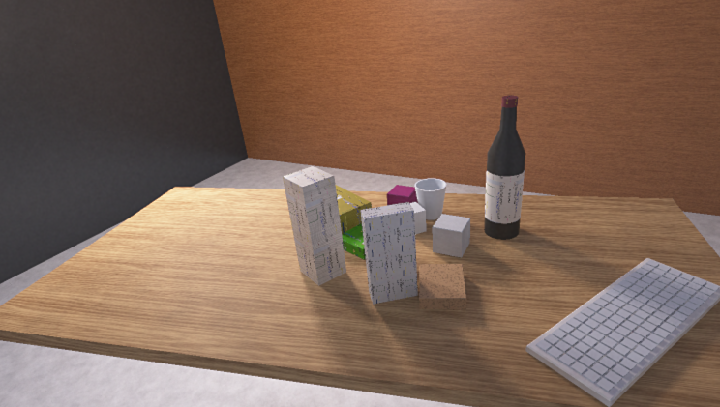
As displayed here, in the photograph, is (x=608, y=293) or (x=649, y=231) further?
(x=649, y=231)

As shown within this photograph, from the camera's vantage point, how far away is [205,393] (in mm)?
1825

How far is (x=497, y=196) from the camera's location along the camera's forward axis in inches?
36.16

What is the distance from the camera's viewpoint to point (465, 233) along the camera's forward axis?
0.913m

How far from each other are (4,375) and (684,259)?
264.9cm

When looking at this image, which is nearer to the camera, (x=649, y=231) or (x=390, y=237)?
(x=390, y=237)

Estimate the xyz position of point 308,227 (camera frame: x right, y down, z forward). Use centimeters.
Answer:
(-9.5, 4.5, 81.2)

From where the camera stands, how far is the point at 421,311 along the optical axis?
0.771 meters

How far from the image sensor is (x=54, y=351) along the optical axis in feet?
7.062

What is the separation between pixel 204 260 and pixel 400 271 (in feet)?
1.551

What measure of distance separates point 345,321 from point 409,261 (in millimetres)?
155

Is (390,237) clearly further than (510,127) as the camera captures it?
No

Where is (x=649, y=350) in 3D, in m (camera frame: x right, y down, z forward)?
(0.420, 0.213, 0.627)

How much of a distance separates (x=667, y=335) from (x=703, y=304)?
0.118m

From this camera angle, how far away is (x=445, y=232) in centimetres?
90.0

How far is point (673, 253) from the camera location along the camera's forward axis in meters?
0.853

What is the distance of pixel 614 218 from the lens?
991 mm
